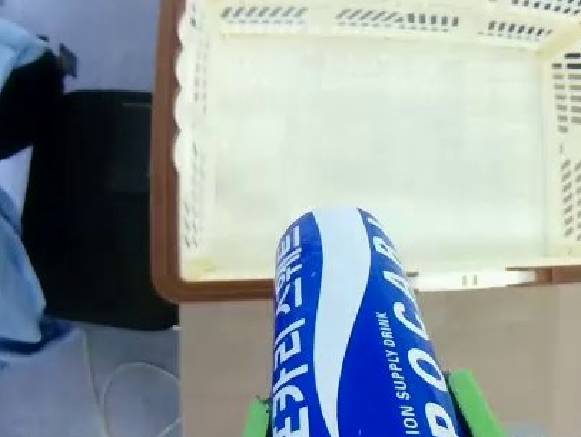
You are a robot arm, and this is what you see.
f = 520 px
[request] does the blue can located at (352, 360) sit further than 2 inches away from the lens
[reply] yep
[request] Can you see whether the spot at pixel (6, 387) or the spot at pixel (315, 403) is farther from the camera?
[reply] spot at pixel (6, 387)
[request] Depth estimate for the spot at pixel (102, 23), please. Measure in inches. Number only.
[reply] 55.9
[request] Could you tell me how far apart the spot at pixel (402, 235) and the blue can located at (352, 360) really are in inches? Number only.
[reply] 15.4
